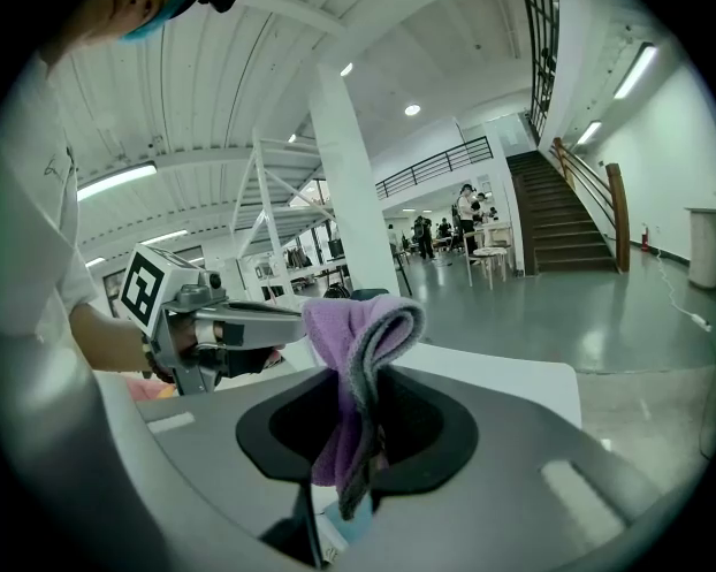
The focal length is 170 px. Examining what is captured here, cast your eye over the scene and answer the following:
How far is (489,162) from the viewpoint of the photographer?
3.569 m

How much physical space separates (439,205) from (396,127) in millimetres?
3096

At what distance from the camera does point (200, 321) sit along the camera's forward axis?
0.392ft

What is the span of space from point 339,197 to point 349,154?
0.291m

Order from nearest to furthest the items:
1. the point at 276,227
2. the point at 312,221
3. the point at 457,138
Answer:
the point at 276,227 → the point at 312,221 → the point at 457,138

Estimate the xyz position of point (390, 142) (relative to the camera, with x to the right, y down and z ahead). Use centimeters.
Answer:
(117.4, -511.7, 504.8)

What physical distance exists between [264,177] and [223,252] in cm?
487.0

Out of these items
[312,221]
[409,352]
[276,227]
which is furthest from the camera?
[312,221]

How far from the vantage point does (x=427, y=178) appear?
16.262 feet

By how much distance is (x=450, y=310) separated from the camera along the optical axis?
1.630 meters

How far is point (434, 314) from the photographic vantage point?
5.483 feet

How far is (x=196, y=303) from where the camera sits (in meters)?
0.126

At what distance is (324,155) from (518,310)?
197.6cm

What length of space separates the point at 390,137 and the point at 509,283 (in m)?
6.027

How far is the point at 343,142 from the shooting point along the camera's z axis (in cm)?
91.7

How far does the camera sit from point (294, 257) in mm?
5243

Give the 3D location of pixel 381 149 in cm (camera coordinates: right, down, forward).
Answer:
(88.1, -507.8, 539.5)

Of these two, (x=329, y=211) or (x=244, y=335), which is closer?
(x=244, y=335)

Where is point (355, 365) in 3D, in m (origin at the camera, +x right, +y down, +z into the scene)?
(-0.002, 0.042, 0.088)

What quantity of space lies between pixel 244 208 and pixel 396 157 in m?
5.991

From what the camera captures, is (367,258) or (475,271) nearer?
(367,258)

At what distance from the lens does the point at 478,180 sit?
3.946m

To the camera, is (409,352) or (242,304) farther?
(409,352)
